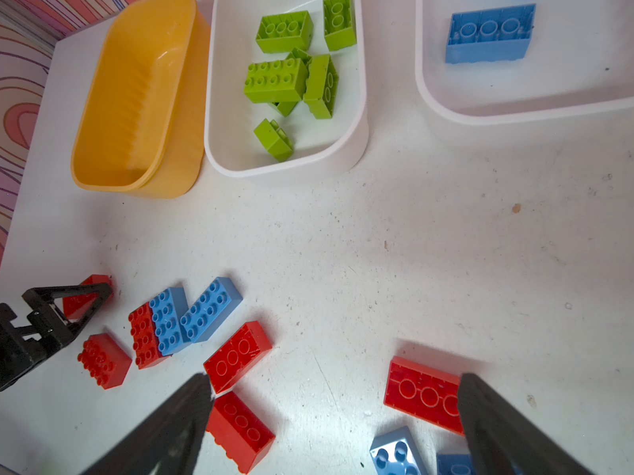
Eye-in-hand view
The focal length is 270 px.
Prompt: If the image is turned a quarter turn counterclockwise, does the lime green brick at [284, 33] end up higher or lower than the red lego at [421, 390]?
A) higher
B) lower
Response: B

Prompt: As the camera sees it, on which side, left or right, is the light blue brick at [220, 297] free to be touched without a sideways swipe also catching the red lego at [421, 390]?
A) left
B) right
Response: A

